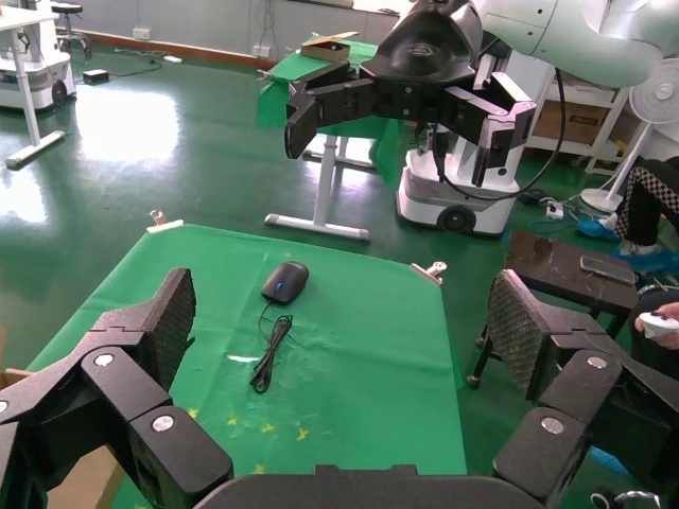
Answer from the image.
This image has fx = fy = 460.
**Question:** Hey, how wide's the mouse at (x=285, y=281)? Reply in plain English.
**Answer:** 6.0 centimetres wide.

